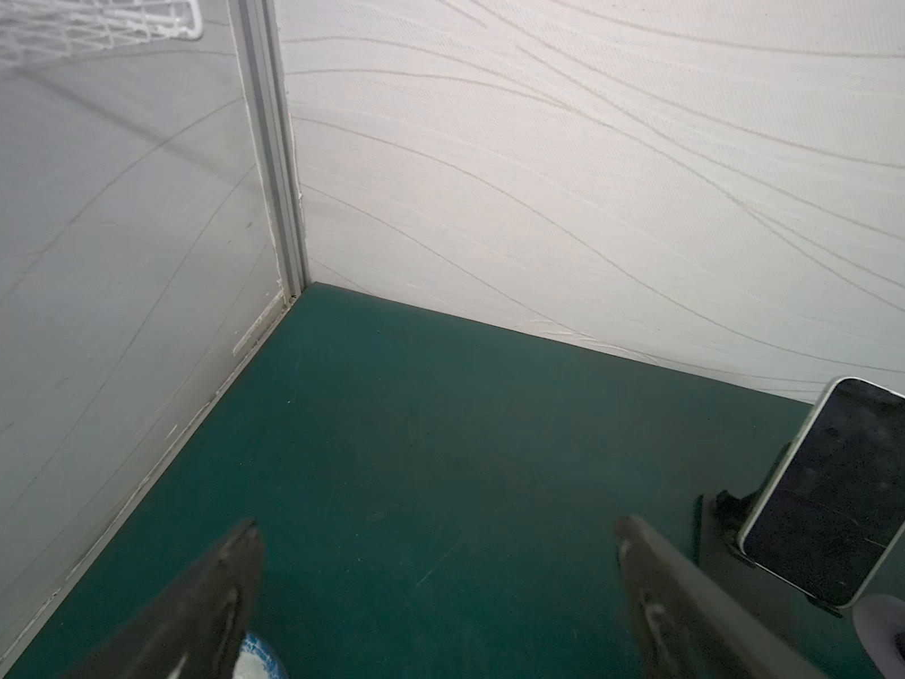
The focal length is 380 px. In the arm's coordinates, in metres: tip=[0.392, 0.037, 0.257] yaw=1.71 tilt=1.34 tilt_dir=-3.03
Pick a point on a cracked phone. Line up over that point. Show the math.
Cracked phone: at (868, 456)
Going straight down, the gripper lands: below the image
Error right in the image ~ 0.313 m
Error up in the image ~ 0.103 m
Image right, in the arm's axes = (cos(yaw), sin(yaw)) = (cos(1.71), sin(1.71)) = (-0.139, 0.990)
Image up, in the arm's axes = (-sin(yaw), cos(yaw)) = (-0.990, -0.139)
Move = error right * image right + error up * image up = 0.313 * (-0.139, 0.990) + 0.103 * (-0.990, -0.139) = (-0.145, 0.296) m
New position = tip + move = (0.392, 0.037) + (-0.145, 0.296) = (0.247, 0.333) m
Length of the move = sqrt((-0.145)**2 + 0.296**2) = 0.330 m
Lined up to begin with (within 0.02 m)? 0.330 >= 0.02, so no
